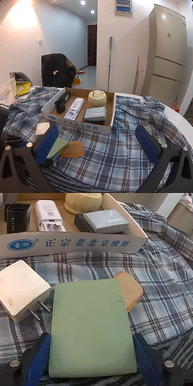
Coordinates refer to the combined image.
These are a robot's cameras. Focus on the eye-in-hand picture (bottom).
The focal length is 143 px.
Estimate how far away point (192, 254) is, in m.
0.305
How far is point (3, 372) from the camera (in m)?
0.062
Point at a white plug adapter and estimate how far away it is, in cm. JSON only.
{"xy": [20, 290], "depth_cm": 11.6}
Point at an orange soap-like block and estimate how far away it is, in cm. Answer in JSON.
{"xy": [130, 289], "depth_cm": 16.5}
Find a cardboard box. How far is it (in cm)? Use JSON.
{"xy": [64, 246], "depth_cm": 16.7}
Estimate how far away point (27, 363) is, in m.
0.073
